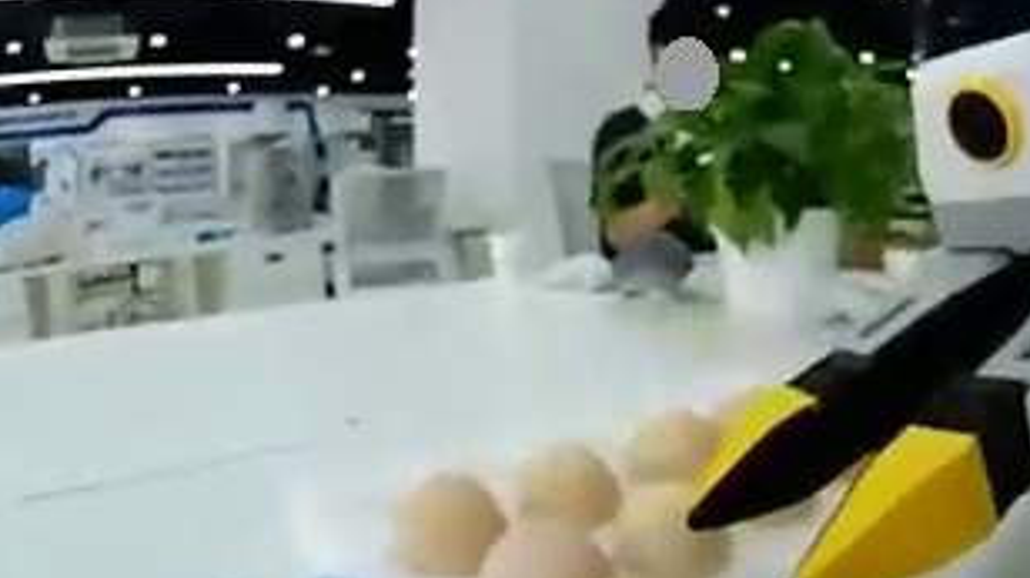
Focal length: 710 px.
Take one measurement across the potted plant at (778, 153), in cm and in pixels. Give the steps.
Real span ~ 24.6 cm
Edge pixels: (713, 95), (875, 240)
Apparent span = sqrt((875 - 713)**2 + (240 - 95)**2) = 217 px
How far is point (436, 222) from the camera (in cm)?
317.5
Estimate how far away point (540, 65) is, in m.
3.434
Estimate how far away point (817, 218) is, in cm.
75.6
